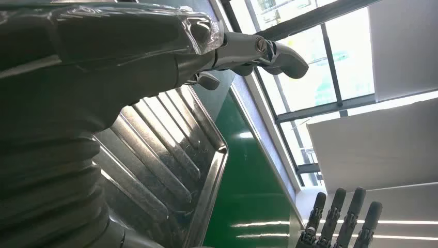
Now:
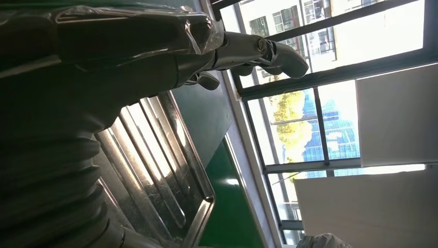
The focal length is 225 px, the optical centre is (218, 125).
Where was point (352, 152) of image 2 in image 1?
[366, 89]
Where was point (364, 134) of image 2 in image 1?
[379, 68]
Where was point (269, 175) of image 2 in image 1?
[281, 124]
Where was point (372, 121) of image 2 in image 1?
[387, 52]
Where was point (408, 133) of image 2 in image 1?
[428, 59]
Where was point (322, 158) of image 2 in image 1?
[335, 99]
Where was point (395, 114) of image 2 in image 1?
[413, 41]
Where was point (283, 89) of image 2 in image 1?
[289, 31]
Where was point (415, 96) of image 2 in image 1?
out of view
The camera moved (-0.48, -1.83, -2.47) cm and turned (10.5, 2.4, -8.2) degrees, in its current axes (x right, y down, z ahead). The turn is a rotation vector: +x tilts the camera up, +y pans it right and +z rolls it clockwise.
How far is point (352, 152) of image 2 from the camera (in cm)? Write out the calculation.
Same point in image 1: (366, 89)
Lens distortion: small
With the camera's turn undone = (366, 89) rotated by (-10.5, -2.4, 8.2) degrees = (353, 151)
Shift in x = 353 − 352 = 1 px, too small to triangulate
Estimated depth ≈ 217.8 cm
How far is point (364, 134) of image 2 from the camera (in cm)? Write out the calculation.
Same point in image 1: (379, 68)
Lens distortion: small
With the camera's turn undone = (379, 68) rotated by (-10.5, -2.4, 8.2) degrees = (366, 133)
Shift in x = 366 − 364 = 2 px, too small to triangulate
Estimated depth ≈ 194.5 cm
